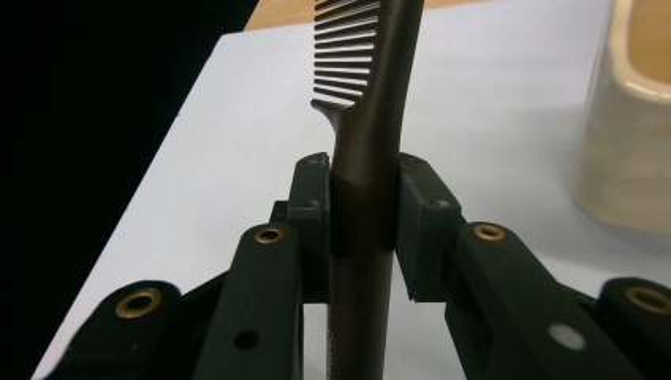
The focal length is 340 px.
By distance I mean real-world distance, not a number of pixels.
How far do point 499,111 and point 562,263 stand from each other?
0.337 feet

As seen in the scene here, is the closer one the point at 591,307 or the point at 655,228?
the point at 591,307

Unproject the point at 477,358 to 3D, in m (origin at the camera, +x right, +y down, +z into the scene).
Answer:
(0.028, 0.033, 0.066)

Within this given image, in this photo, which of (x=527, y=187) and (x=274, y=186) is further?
(x=274, y=186)

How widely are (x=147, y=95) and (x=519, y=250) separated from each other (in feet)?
3.590

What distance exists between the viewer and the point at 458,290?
0.247ft

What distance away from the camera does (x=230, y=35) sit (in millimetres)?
434

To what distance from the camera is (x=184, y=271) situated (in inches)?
11.78

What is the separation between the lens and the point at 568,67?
21.6cm

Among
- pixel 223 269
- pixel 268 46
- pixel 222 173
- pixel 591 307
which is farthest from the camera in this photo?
pixel 268 46

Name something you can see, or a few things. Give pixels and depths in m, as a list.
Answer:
- teeth (344, 51): 0.098 m

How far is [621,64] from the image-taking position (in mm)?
98

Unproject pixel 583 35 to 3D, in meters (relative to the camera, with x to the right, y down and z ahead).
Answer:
(0.161, -0.100, 0.220)

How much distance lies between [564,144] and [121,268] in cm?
39.1

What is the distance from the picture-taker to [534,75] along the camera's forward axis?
0.225 meters

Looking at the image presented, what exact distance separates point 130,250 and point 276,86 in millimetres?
223

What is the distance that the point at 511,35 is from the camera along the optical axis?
0.244 metres

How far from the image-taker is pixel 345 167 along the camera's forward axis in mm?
95
